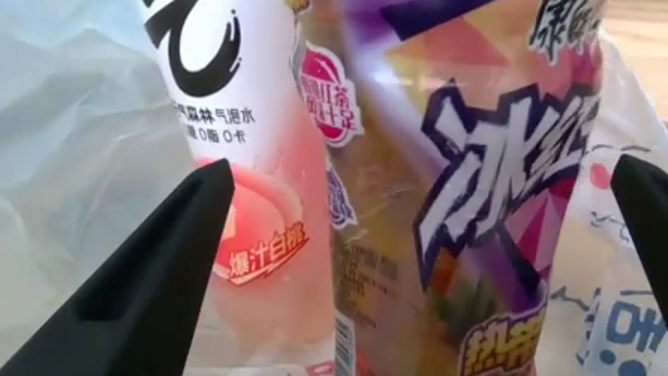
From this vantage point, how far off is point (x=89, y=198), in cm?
23.6 centimeters
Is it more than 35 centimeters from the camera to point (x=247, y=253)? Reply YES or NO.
NO
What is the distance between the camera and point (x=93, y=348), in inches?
2.9 inches
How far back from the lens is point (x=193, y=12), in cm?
13.2 centimeters
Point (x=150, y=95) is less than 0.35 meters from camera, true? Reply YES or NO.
YES
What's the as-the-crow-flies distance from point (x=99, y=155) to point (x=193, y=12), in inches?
5.0 inches
